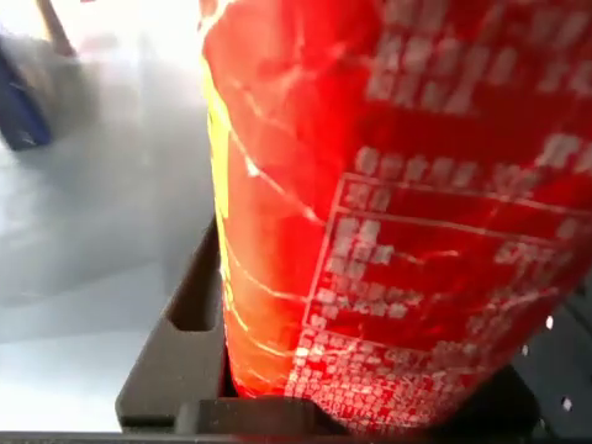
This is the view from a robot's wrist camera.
(1) Work out how far the spot at pixel (59, 54) is from the camera's viewpoint. A rough figure will do.
Solution: Around 0.43 m.
(2) Camera-to-spot at pixel (185, 201) range? A rough figure will do.
Solution: The camera is 0.28 m from the spot at pixel (185, 201).
(3) please estimate depth for the spot at pixel (151, 190)
A rough figure will do.
Solution: Close to 0.29 m.
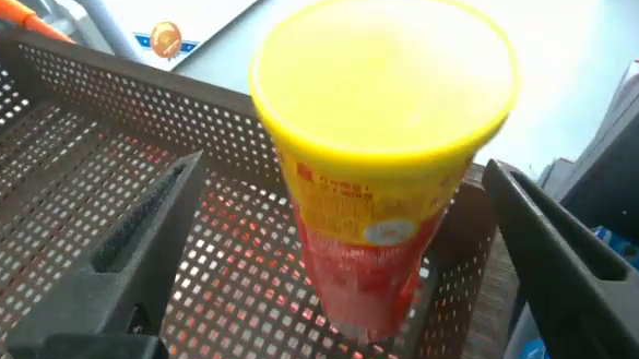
(4) Work out how far the spot at pixel (470, 294) is from the camera's viewpoint. A rough figure will do.
Solution: Around 0.20 m.
(5) Camera-to-spot at pixel (81, 325) range? A rough figure will do.
Solution: The camera is 0.06 m from the spot at pixel (81, 325).
(6) please estimate depth for the spot at pixel (68, 212)
A rough figure will do.
Solution: Close to 0.31 m.
